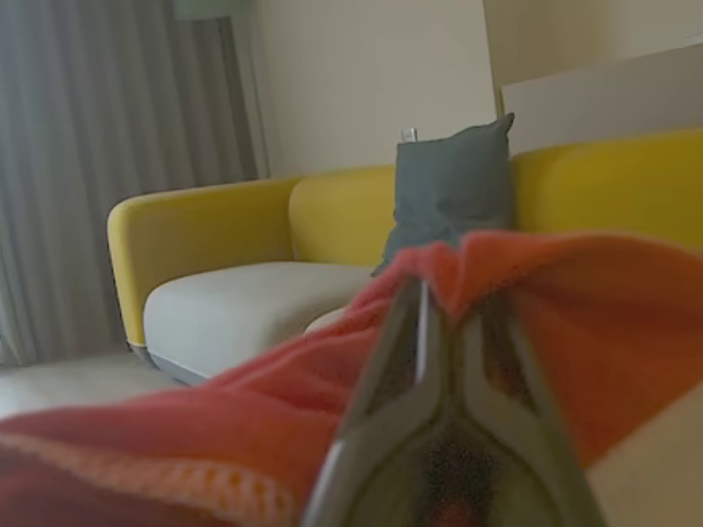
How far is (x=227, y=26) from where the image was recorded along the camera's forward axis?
3.853 m

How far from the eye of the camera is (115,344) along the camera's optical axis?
3.652 m

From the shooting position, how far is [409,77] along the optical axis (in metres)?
2.775

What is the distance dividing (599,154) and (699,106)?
271 millimetres

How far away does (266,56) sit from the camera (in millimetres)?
3680

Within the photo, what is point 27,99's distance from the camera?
347.2 cm

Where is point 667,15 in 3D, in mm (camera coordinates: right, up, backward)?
(905, 718, -2117)

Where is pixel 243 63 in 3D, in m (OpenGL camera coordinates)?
(-0.517, 0.975, -3.861)

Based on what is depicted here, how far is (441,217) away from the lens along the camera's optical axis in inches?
78.19

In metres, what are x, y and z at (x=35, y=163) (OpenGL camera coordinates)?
(-1.315, 0.429, -3.511)

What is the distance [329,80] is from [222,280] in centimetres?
105.6

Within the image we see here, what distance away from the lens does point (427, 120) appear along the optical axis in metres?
2.723

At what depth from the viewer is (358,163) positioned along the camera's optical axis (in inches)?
124.88

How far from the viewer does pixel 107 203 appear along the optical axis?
3.664 metres
